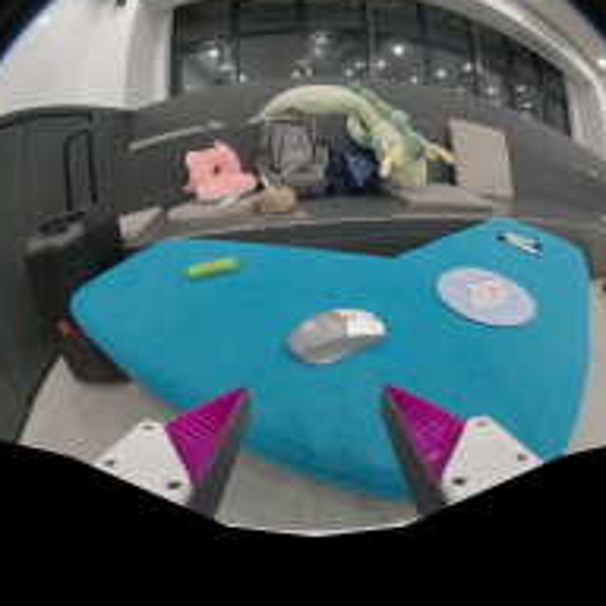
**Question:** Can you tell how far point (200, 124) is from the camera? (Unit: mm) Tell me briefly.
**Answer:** Roughly 1556 millimetres from the viewpoint.

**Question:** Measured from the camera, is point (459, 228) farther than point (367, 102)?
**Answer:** no

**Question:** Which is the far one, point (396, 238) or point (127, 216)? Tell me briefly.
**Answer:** point (127, 216)

